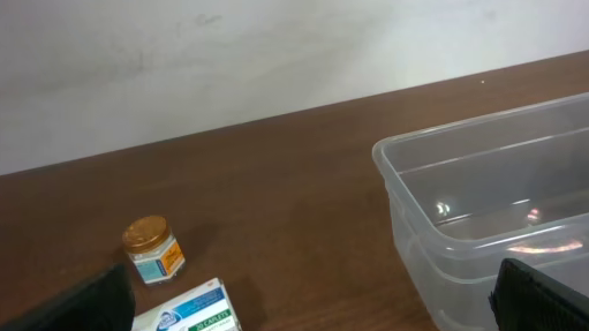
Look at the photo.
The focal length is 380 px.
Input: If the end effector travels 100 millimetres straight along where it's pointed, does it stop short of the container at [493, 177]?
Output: Yes.
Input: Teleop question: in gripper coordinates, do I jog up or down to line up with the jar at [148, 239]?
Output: down
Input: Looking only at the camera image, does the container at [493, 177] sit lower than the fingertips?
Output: No.
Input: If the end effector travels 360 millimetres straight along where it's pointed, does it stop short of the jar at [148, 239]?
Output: No.
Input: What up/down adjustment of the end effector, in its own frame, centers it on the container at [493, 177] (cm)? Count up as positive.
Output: -9.8
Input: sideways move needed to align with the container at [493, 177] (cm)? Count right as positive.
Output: +15.8
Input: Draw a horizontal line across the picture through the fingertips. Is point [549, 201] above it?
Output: Yes.
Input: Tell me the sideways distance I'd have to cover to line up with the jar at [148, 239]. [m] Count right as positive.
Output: -0.143
